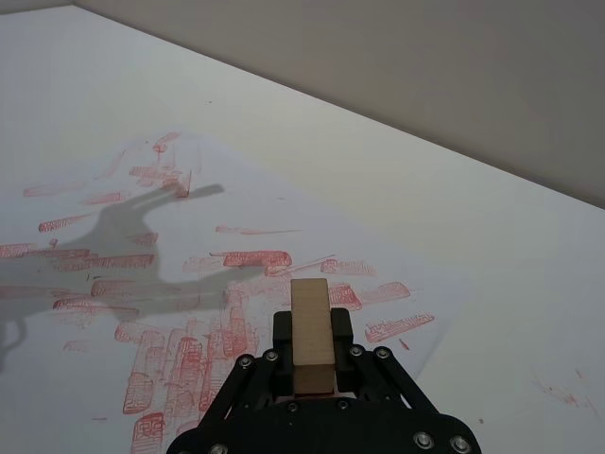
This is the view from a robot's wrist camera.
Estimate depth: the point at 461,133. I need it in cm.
Estimated at 34.9 centimetres.
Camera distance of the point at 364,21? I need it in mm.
Around 354 millimetres.
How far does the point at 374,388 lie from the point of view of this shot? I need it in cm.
It's 12.8 centimetres away.
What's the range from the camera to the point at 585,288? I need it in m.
I'd say 0.239 metres.
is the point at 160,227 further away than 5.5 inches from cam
Yes.
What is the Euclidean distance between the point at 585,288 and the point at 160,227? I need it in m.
About 0.285 metres.
